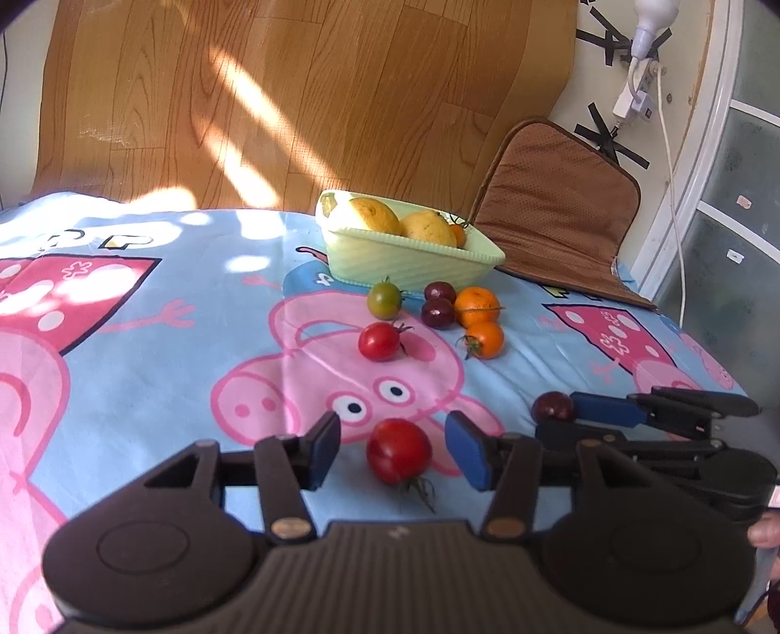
In camera directions, the cartoon-print cloth at pixel [146, 342] must be moved to the red tomato at pixel [398, 457] by 0.155 metres right, 0.046 metres down and 0.040 metres back.
Moving the red tomato at pixel [398, 457] over to the brown perforated cushion at pixel [555, 210] requires a horizontal shift in the frame to the right.
Pushing the brown perforated cushion at pixel [555, 210] to the red tomato at pixel [398, 457] moves it, in depth from the camera, closer
In this shot, the vertical image direction of the cartoon-print cloth at pixel [146, 342] with respect to the brown perforated cushion at pixel [555, 210] is down.
